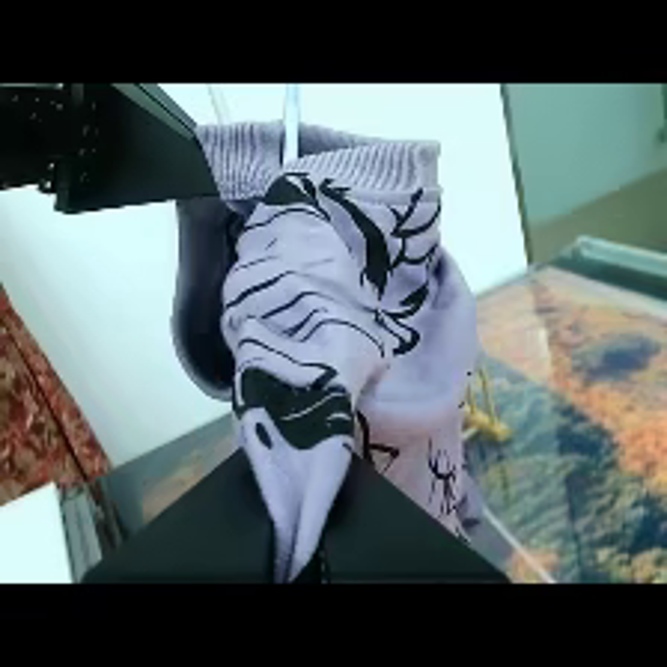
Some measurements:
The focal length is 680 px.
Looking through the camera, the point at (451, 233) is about 1.62 m away.
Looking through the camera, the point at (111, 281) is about 1.48 m away.
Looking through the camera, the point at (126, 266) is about 1.47 m away.
